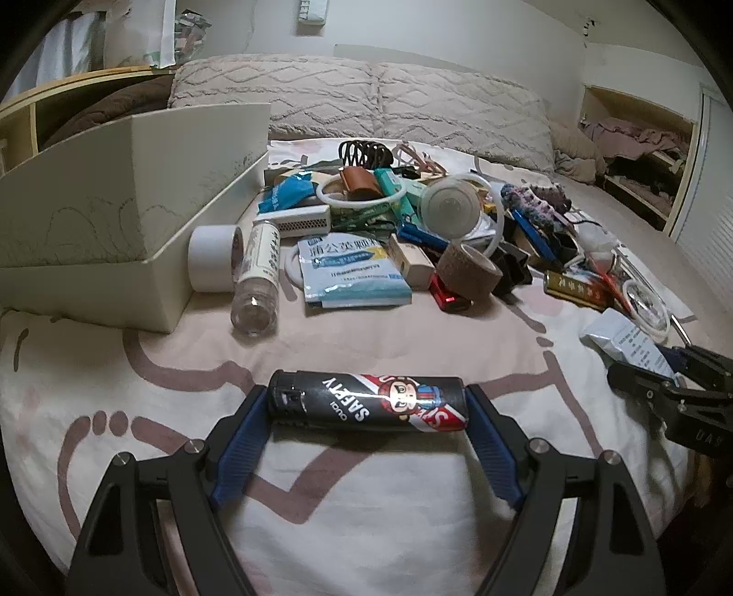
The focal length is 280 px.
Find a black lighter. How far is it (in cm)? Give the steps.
Position in the image: (367, 406)
Edges: (366, 430), (369, 374)
Span in the image = √((369 − 366)² + (430 − 374)²) = 56 px
True span ≈ 2.2 cm
Distance = focal length × true span / span in the image = 280 × 2.2 / 56 = 11.0 cm
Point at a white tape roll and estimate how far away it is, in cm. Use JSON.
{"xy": [211, 264], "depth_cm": 14.4}
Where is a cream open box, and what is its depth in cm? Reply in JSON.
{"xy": [138, 193], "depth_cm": 8.5}
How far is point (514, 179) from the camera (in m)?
0.509
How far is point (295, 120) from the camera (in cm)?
60.2
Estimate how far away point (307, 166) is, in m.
0.288
